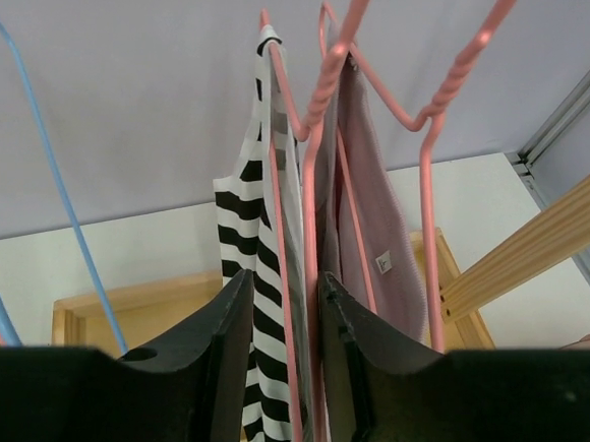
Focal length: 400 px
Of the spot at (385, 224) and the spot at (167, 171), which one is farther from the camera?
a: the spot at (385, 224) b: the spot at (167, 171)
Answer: b
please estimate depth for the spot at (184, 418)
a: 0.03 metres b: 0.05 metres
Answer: b
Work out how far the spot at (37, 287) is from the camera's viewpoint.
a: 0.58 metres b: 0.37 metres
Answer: a
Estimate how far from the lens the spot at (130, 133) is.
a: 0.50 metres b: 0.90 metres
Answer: a
